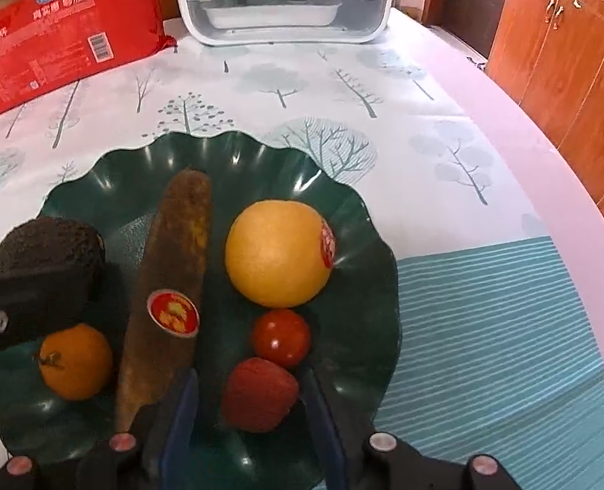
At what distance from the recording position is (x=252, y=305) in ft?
0.60

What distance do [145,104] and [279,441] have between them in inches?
12.47

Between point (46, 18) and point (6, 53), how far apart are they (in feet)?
0.22

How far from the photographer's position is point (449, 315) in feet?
0.64

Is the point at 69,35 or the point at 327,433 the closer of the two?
the point at 327,433

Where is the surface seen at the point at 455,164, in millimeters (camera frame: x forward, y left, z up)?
(272, -130, 70)

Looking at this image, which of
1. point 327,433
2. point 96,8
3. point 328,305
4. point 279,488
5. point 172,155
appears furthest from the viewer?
point 96,8

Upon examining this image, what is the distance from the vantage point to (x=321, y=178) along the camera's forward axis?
0.709 feet

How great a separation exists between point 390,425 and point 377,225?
12.4 centimetres

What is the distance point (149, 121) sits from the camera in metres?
0.29

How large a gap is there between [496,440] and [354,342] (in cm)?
10.5

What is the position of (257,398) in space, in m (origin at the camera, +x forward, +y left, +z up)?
(0.132, 0.017, -0.062)

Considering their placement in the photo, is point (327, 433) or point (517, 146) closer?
point (327, 433)

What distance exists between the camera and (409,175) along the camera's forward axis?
0.848 feet

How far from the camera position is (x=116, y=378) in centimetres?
15.4

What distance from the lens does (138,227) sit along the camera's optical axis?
0.682 ft

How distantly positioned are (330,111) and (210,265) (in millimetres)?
185

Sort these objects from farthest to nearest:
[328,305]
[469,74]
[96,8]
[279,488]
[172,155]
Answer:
[469,74]
[96,8]
[172,155]
[328,305]
[279,488]

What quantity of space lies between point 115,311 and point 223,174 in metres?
0.11

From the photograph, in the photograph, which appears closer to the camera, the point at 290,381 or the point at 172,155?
the point at 290,381

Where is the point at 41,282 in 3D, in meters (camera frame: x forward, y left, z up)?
(0.074, 0.068, -0.008)

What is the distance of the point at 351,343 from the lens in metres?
0.16

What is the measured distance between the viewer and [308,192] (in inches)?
8.46
